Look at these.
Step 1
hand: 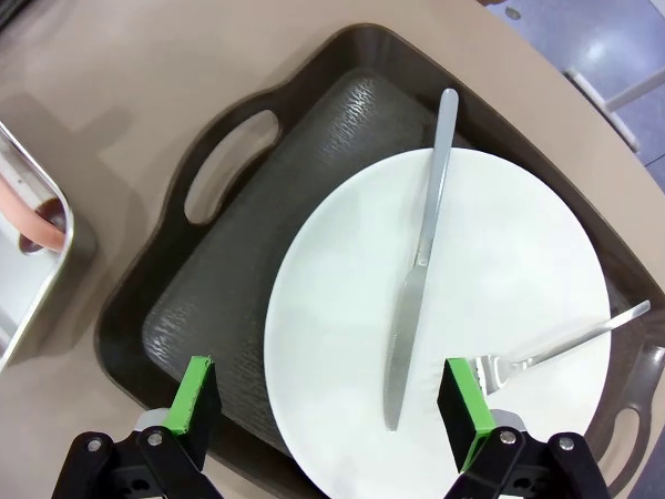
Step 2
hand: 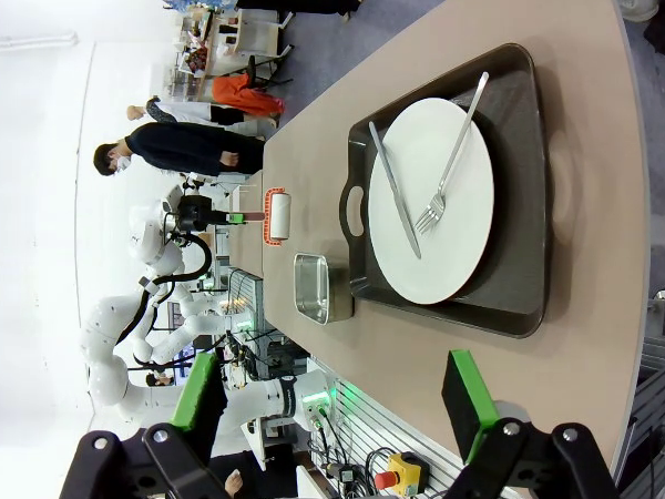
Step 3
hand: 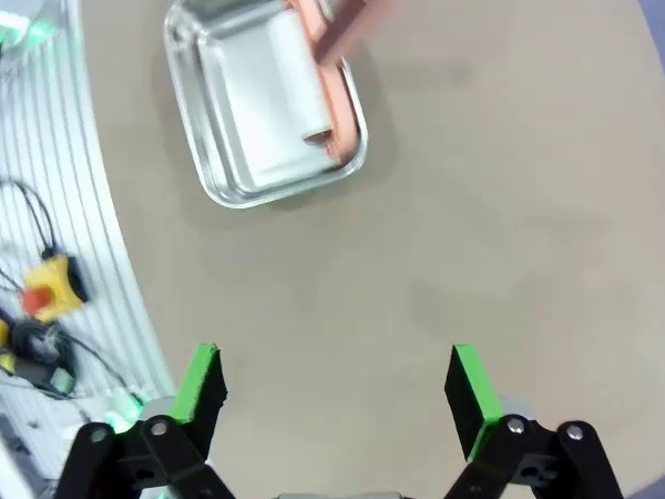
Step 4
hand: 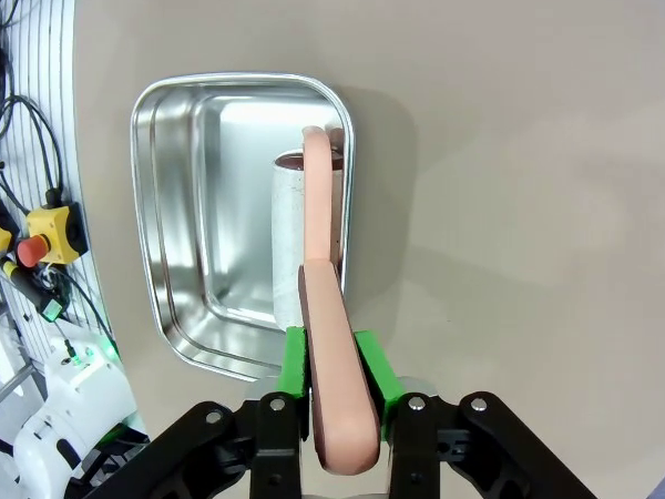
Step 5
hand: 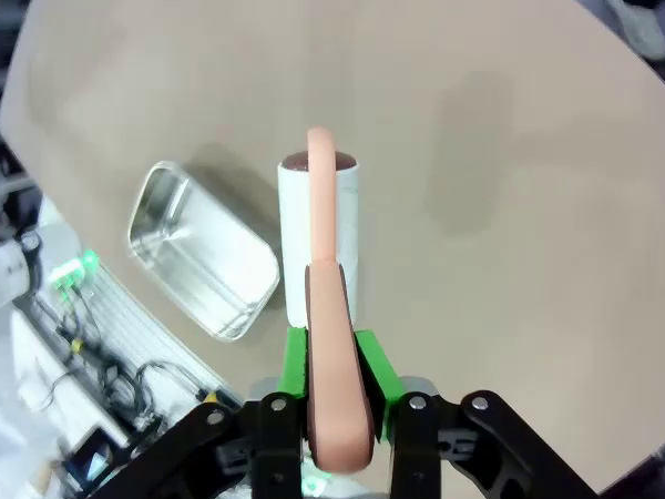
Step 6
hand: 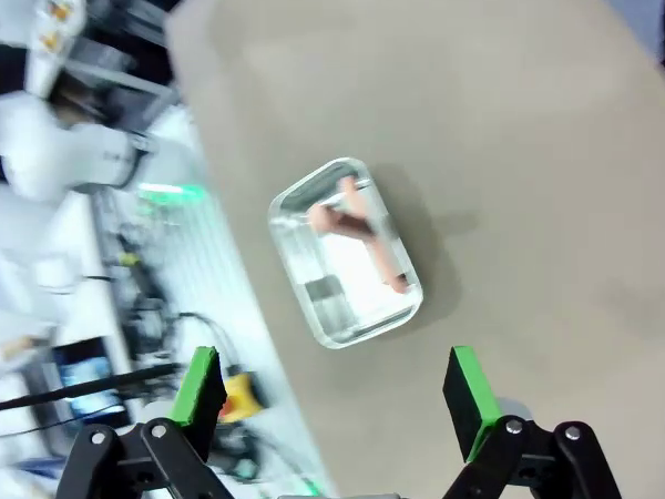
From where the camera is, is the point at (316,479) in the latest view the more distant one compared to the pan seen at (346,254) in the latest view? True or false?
True
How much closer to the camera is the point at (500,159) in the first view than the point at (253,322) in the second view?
1971 mm
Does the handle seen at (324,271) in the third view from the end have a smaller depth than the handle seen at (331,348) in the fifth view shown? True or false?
False
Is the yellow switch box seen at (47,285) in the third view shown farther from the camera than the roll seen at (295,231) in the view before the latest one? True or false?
True
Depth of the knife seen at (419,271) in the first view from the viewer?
Roughly 244 mm
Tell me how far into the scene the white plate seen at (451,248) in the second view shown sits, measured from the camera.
Roughly 454 mm
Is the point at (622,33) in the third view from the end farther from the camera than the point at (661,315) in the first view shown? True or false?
False
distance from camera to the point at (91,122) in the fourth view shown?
Roughly 274 mm
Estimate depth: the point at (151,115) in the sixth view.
Roughly 2120 mm
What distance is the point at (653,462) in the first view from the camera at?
Roughly 1197 mm
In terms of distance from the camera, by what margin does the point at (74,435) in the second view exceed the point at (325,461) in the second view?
Roughly 2476 mm
